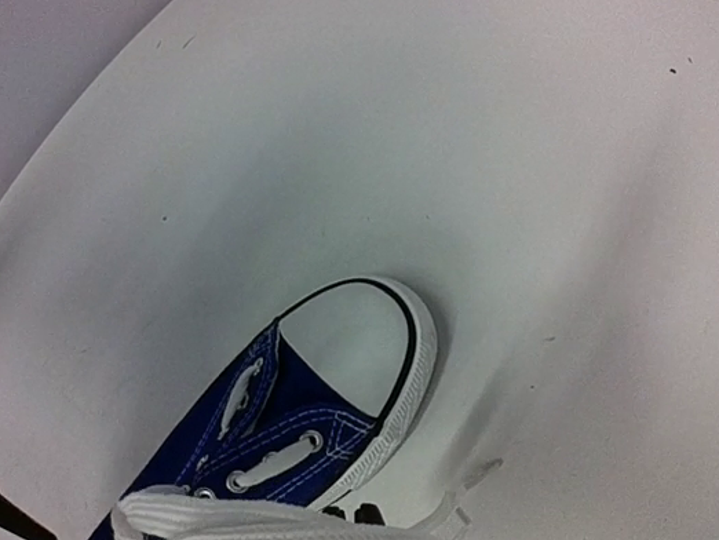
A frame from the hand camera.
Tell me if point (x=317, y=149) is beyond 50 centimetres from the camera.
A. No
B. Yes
A
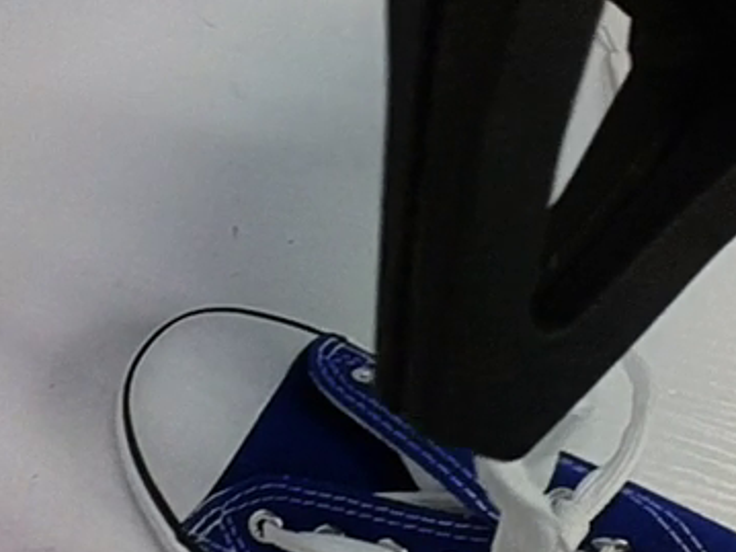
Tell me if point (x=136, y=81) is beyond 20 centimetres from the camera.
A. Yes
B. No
A
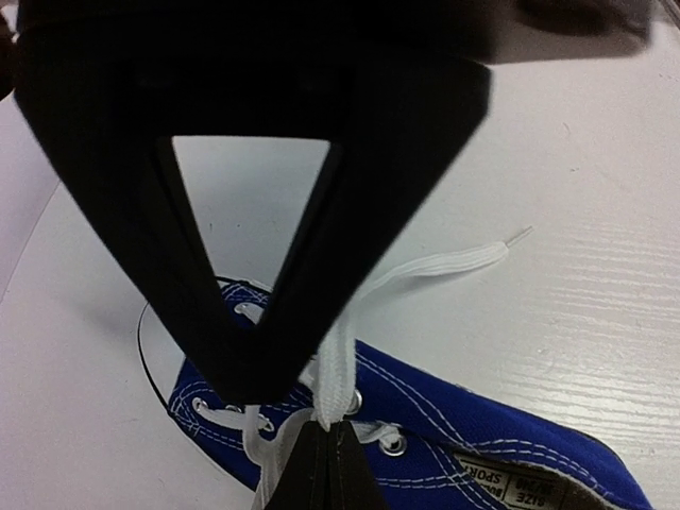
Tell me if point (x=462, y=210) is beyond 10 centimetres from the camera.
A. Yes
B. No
A
